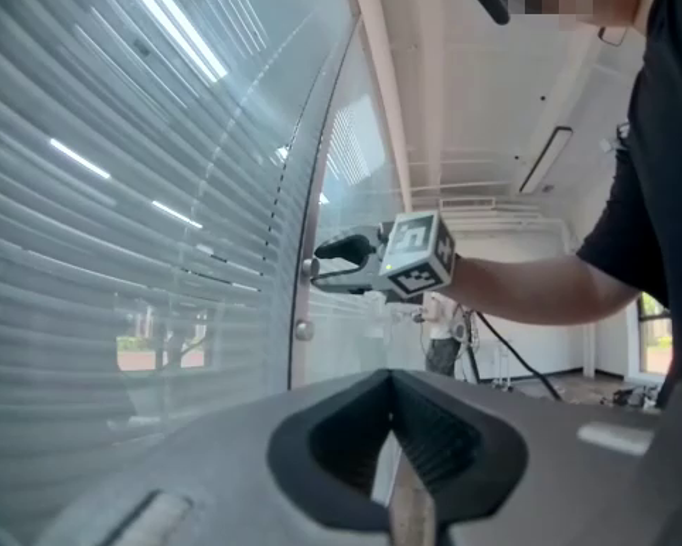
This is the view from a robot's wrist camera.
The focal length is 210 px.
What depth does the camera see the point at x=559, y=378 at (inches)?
82.2 in
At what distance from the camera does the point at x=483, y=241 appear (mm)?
3068 mm
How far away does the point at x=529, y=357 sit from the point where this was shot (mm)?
2372 mm
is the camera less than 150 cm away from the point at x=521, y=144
no
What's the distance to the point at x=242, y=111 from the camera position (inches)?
8.0 in
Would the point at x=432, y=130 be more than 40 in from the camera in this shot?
yes
